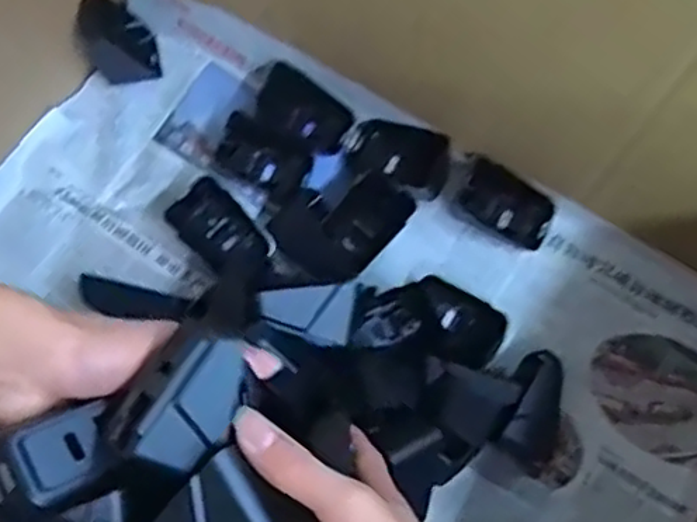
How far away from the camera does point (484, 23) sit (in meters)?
0.432

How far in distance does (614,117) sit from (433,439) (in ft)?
0.679

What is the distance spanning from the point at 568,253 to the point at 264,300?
22.5 centimetres

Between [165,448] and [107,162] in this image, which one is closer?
[165,448]

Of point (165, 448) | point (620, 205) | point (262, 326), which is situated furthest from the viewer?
point (620, 205)

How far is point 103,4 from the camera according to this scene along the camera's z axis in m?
0.566

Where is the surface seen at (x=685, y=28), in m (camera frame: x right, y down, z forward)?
(0.152, -0.105, 0.367)

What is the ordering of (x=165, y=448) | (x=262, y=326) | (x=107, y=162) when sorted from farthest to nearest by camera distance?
1. (x=107, y=162)
2. (x=262, y=326)
3. (x=165, y=448)

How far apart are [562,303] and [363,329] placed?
141 millimetres

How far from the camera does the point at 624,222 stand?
54.4 centimetres

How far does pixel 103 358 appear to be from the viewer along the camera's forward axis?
0.366 metres

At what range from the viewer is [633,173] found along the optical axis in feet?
1.592

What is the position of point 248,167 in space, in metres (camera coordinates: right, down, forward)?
(-0.070, -0.066, 0.570)

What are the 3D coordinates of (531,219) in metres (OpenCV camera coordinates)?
(0.128, -0.029, 0.567)

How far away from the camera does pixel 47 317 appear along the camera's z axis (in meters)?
0.352

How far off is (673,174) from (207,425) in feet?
0.987

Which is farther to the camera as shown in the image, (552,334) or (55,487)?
(552,334)

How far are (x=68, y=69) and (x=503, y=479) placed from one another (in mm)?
409

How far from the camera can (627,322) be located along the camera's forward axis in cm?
55.3

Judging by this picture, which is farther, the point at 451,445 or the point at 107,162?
the point at 107,162

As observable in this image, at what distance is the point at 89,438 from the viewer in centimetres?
35.4

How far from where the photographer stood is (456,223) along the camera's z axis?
1.891 ft

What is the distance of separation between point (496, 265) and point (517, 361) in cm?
6.8
